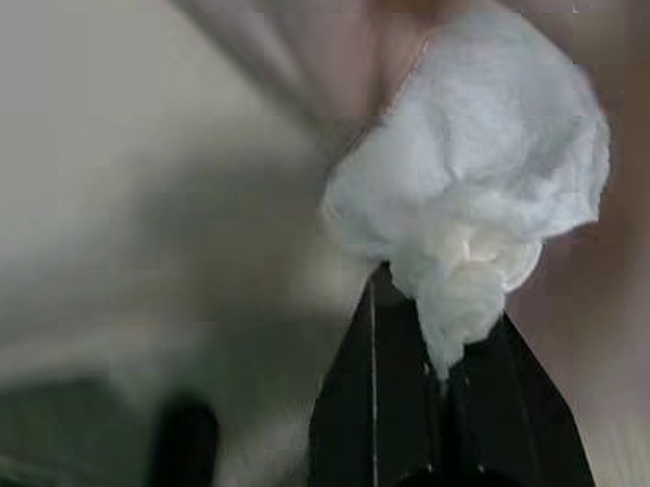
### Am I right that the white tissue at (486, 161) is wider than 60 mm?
no

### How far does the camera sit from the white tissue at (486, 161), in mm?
about 88 mm

